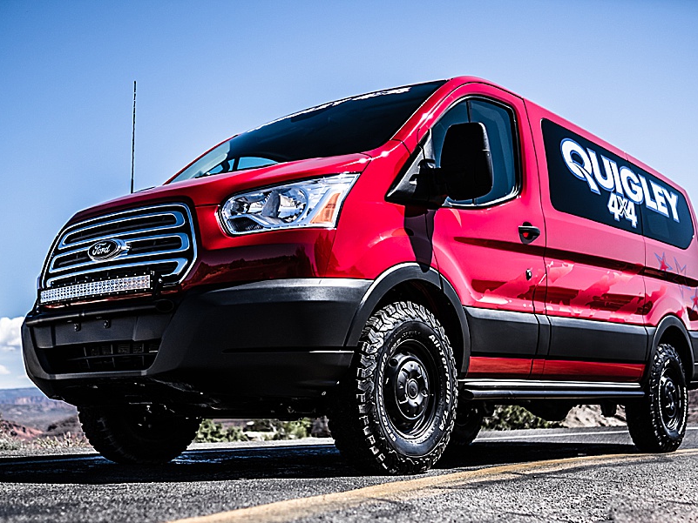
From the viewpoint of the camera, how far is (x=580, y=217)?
5.65 meters

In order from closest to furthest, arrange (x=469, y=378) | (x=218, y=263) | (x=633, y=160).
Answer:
(x=218, y=263) < (x=469, y=378) < (x=633, y=160)

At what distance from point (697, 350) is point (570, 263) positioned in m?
2.47

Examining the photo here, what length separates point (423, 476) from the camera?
13.1ft

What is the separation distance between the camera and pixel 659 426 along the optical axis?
20.7 ft

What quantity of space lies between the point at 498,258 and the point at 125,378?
2153 mm

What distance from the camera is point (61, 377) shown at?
418cm

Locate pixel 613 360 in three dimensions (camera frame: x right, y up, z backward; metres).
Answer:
(1.84, -0.69, -5.86)

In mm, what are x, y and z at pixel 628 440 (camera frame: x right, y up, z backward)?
(2653, -1702, -7966)

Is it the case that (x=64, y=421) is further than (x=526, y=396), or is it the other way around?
(x=64, y=421)

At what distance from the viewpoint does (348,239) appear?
3878 mm

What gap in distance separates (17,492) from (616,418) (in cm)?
1321

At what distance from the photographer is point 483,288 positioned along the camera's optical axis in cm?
467

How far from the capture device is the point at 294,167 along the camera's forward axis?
13.2 feet

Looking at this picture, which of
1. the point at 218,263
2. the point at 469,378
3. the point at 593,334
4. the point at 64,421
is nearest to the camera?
the point at 218,263

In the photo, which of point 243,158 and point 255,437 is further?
point 255,437

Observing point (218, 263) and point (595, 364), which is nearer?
point (218, 263)

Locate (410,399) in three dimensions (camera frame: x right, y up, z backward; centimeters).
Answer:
(30, -68, -415)

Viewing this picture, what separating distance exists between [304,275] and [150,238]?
2.63ft

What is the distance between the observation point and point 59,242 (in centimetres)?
453

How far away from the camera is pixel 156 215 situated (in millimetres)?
4043

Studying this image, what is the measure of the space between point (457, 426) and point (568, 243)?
2175mm

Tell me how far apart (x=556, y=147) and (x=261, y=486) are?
3301 mm
